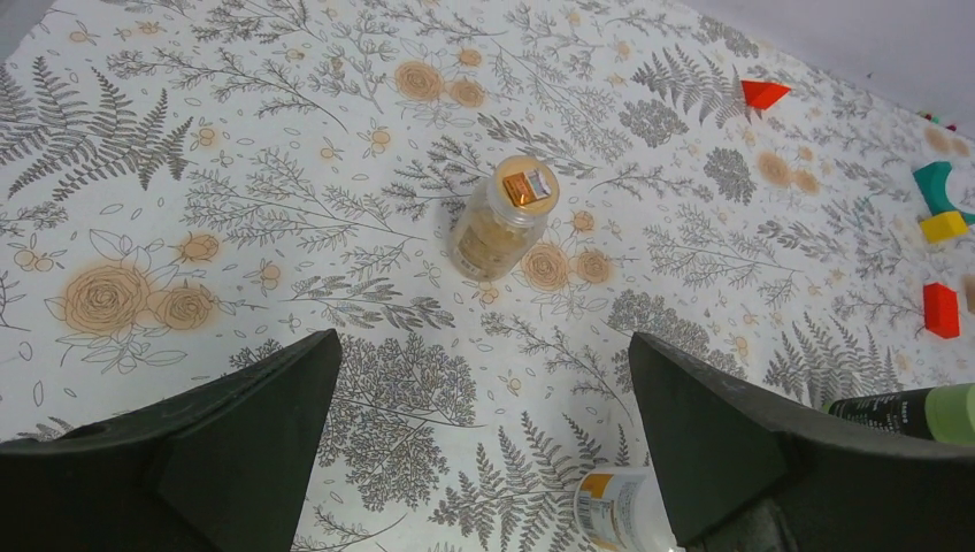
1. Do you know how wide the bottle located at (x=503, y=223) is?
About 1.9 in.
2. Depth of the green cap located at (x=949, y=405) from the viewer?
About 12.5 in.
